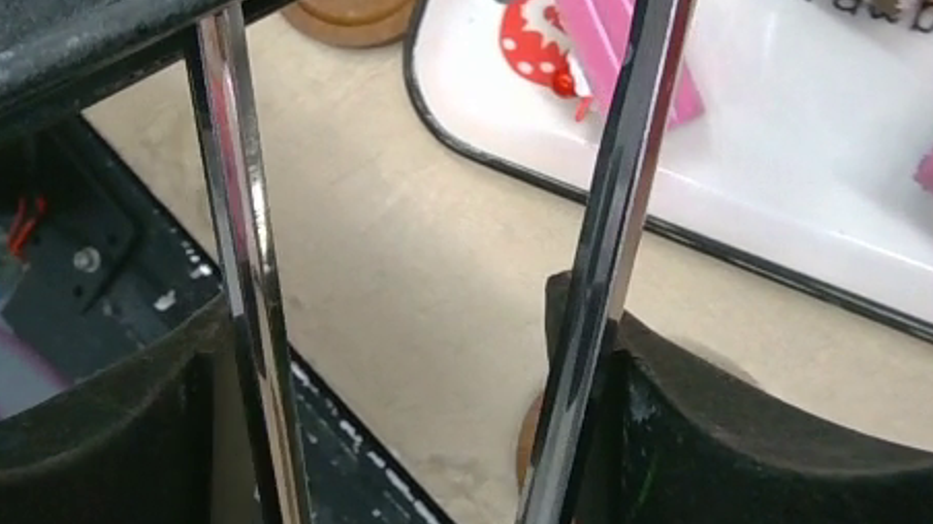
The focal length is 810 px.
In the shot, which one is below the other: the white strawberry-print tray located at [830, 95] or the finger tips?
The finger tips appear below the white strawberry-print tray located at [830, 95] in the shot.
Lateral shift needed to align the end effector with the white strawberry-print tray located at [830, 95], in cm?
15.3 cm to the right, more or less.
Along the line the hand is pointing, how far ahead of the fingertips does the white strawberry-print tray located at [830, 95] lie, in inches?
Still 5.2 in.
